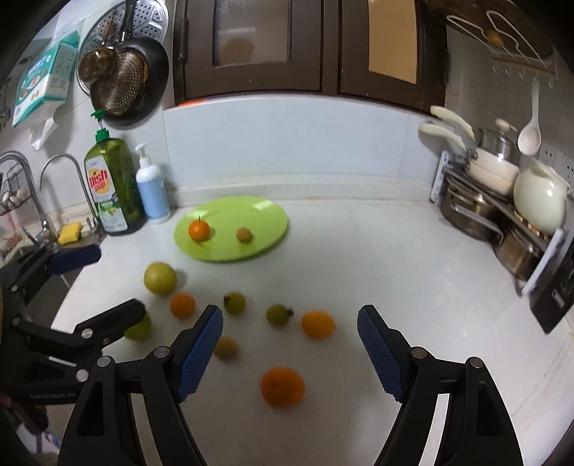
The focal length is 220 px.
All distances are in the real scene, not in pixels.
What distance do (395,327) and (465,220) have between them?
15.00 inches

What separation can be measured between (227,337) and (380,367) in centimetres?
18.7

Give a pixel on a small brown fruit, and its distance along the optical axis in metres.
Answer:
(244, 235), 0.373 metres

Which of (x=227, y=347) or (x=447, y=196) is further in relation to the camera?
(x=447, y=196)

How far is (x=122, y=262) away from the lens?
339 millimetres

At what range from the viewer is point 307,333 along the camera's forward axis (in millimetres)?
241

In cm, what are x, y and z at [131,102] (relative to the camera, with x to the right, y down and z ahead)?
(-33.9, -30.9, 30.3)

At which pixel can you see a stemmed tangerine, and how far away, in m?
(198, 229), 0.368 m

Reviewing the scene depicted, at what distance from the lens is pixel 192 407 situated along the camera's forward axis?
0.168m

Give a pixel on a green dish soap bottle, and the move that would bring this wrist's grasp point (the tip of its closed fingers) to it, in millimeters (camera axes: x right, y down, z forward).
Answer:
[111, 186], offset (-370, -161, 203)

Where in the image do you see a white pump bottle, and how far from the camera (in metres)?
[153,193], 0.396 metres

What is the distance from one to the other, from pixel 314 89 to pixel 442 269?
49.1cm

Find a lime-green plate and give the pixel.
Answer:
(265, 215)

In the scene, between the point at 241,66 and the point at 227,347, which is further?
the point at 241,66

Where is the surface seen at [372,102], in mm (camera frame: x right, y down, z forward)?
(212, -372, 452)

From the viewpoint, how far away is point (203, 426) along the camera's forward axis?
153mm

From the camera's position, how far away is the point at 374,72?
0.409 metres

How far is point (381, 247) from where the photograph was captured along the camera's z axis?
38.8 cm

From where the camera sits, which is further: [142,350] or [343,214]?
[343,214]

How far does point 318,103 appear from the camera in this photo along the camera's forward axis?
40.8cm

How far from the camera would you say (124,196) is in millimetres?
365

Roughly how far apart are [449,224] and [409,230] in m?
0.159

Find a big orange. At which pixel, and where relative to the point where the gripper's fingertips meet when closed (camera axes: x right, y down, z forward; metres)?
[282, 386], offset (-0.008, 0.088, 0.039)
